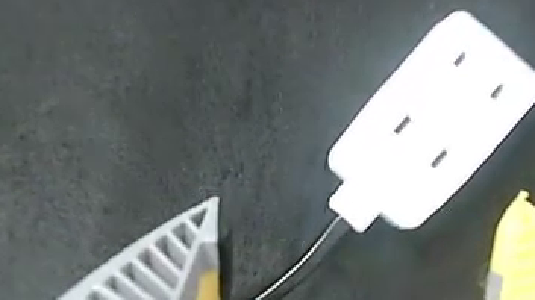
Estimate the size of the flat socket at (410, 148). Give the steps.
True span ≈ 5.8 cm
Edge pixels: (347, 221), (504, 42)
Span in pixels = √((504 − 347)² + (221 − 42)²) = 238 px
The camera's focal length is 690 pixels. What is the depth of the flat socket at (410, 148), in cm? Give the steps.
Distance = focal length × true span / span in pixels = 690 × 5.8 / 238 = 16.8 cm
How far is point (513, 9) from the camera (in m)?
0.185
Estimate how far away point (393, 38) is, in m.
0.186
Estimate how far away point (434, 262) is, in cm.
18.5
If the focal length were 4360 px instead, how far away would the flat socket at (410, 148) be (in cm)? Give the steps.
Distance = focal length × true span / span in pixels = 4360 × 5.8 / 238 = 106.3 cm
